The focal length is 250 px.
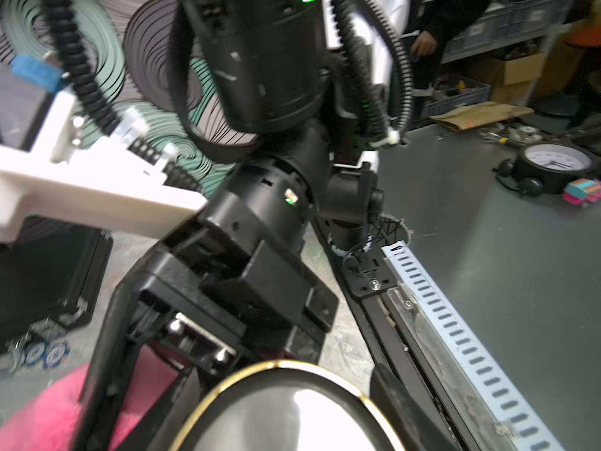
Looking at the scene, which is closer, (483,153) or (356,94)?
(356,94)

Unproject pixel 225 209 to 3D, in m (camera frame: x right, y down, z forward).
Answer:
(-0.024, -0.005, 0.079)

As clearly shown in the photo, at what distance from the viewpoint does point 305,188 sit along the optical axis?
5.64 inches

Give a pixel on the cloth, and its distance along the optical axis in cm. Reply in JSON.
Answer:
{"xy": [52, 406], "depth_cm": 7.7}

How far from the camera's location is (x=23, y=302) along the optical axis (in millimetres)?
373

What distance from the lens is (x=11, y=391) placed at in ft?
1.121

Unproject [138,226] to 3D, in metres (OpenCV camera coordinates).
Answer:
(-0.068, 0.000, 0.101)

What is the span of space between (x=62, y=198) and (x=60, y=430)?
70 mm

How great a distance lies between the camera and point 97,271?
0.448 m

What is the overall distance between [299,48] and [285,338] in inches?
4.47

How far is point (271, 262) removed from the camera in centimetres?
8.6

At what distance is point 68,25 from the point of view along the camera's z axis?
0.084 metres

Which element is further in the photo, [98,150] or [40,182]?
[98,150]

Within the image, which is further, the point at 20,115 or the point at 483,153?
the point at 483,153

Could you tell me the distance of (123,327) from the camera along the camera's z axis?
0.079 m

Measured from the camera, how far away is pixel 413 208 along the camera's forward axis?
1.644 feet

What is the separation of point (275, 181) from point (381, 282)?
1.005 ft
